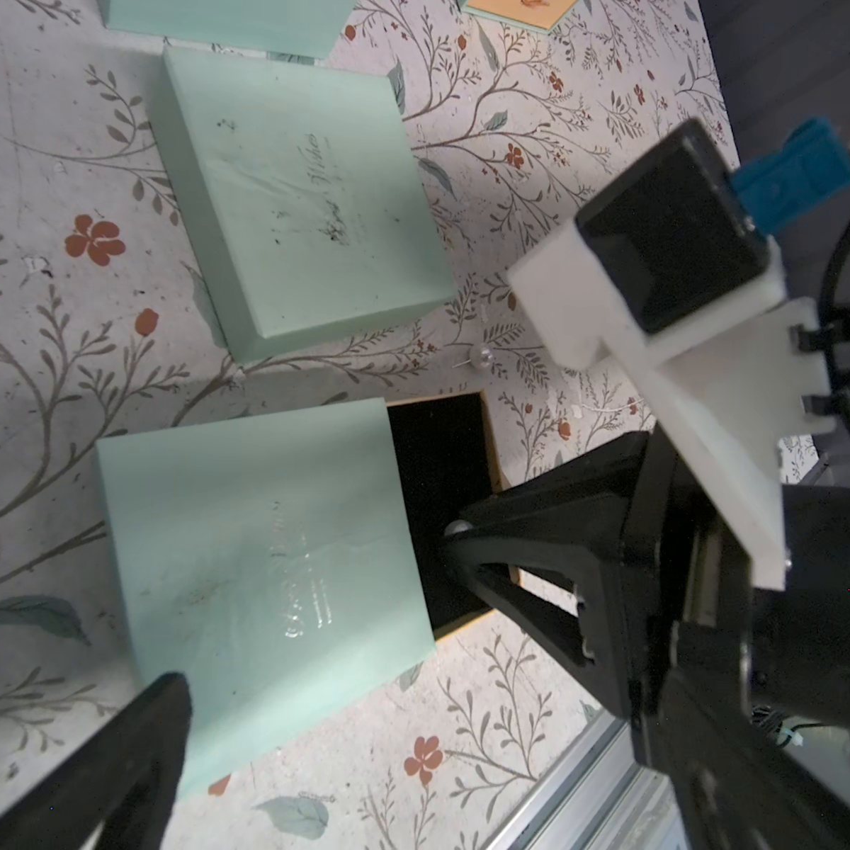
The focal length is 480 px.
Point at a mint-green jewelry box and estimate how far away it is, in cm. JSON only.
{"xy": [283, 139], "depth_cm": 17.0}
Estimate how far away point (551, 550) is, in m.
0.128
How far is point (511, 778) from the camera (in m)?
0.234
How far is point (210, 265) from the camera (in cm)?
17.0
